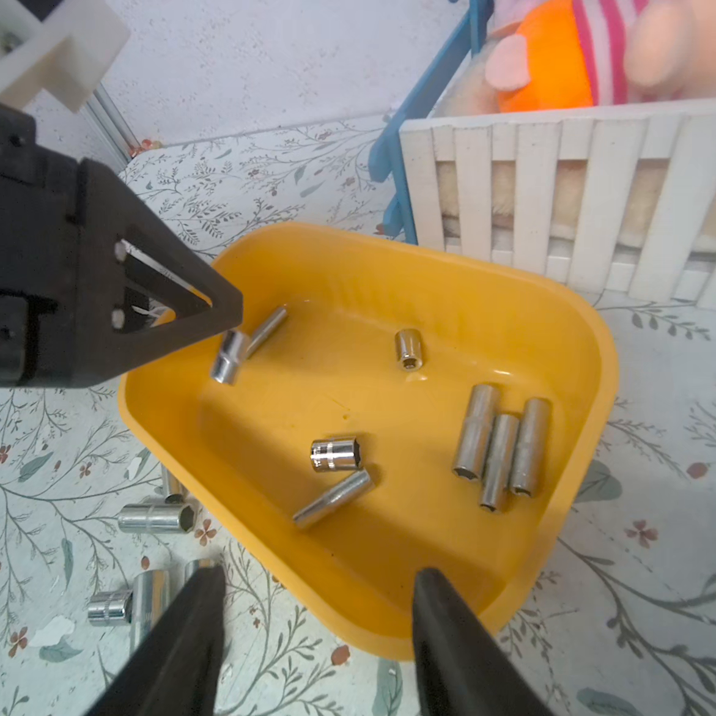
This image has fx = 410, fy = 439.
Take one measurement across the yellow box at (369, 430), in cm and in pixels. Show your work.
Real span: about 16.7 cm
Opposite edges: (263, 564), (499, 267)
Apparent span = sqrt((499 - 263)^2 + (564 - 267)^2) = 379 px
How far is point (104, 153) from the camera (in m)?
0.731
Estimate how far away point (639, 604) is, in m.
0.166
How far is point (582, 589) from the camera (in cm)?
17.5
